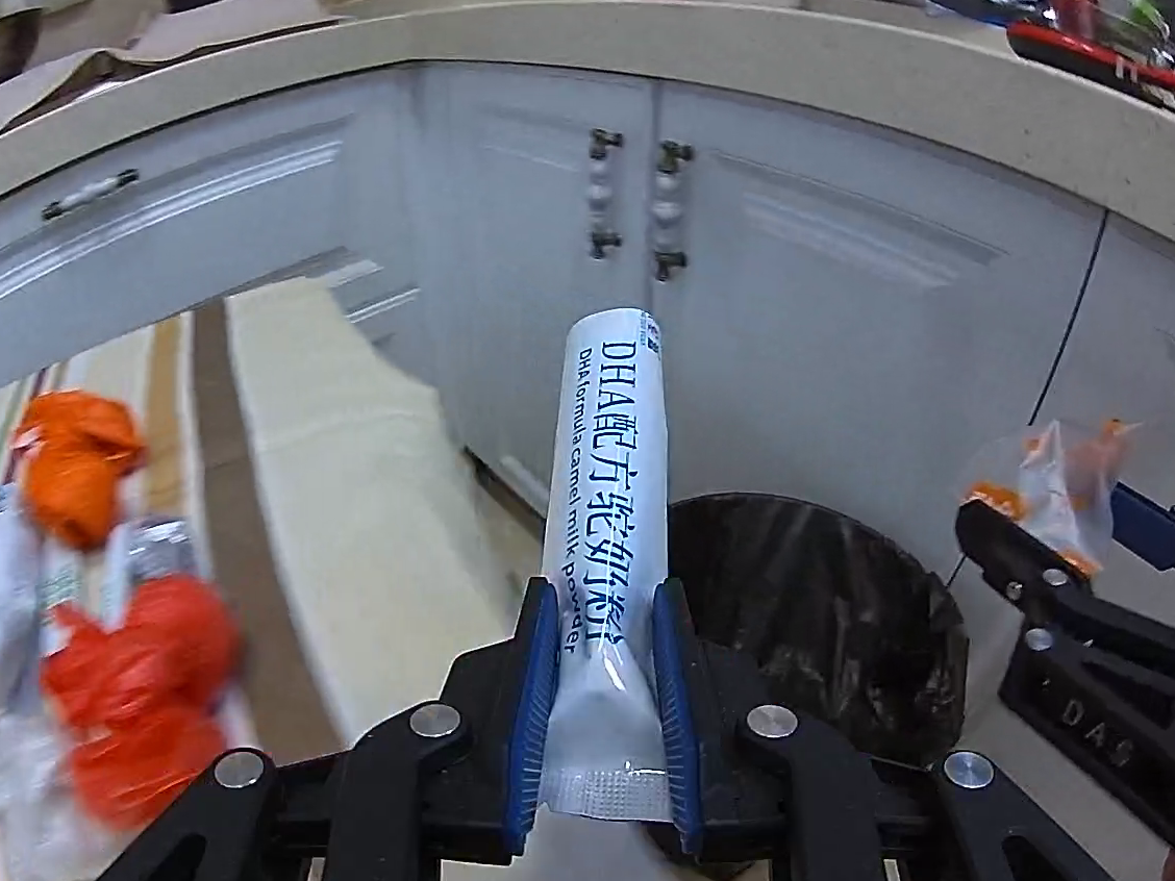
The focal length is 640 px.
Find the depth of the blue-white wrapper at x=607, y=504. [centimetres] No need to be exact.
The camera is 13 centimetres from the blue-white wrapper at x=607, y=504.
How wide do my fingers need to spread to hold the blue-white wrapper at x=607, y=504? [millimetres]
It measures about 25 millimetres.
